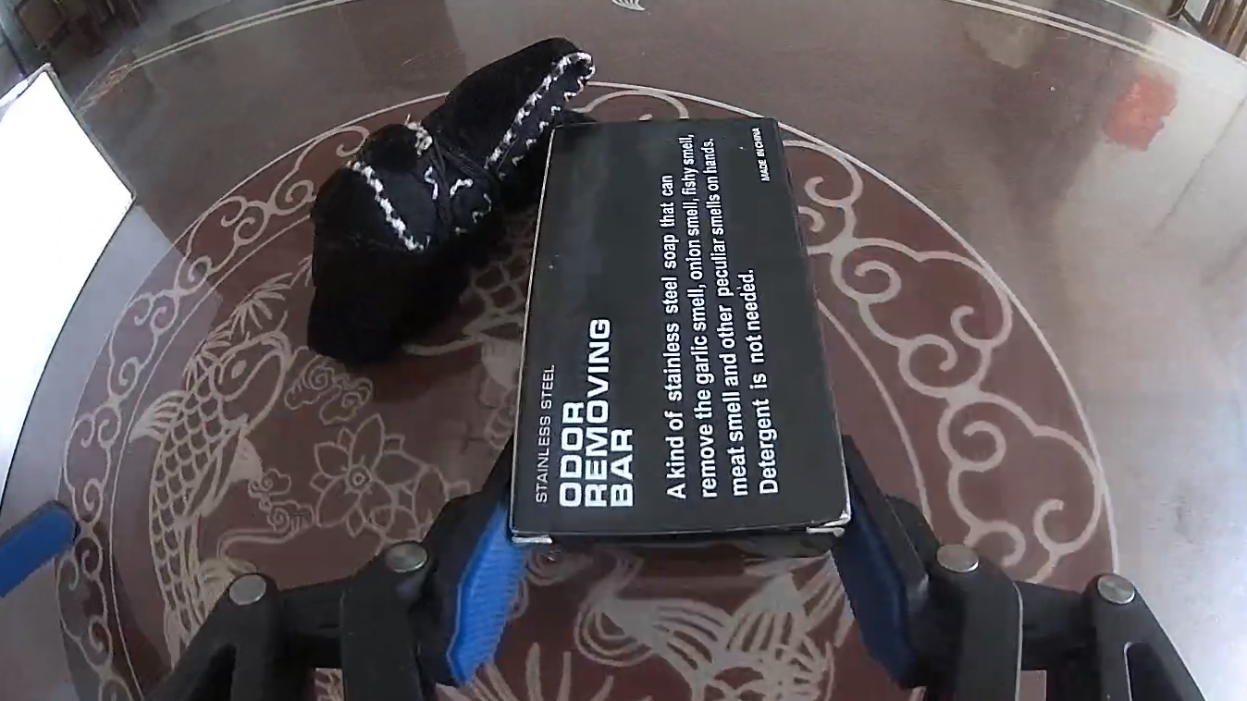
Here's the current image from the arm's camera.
### Teleop here, how wide is the black box so I can set the jaws? In m, please. Round it.
0.06 meters.

### which is deeper the table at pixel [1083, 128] or the black box
The table.

### Guess how far the black knitted slipper is from the lens. In m, please. Round it.
0.13 meters.

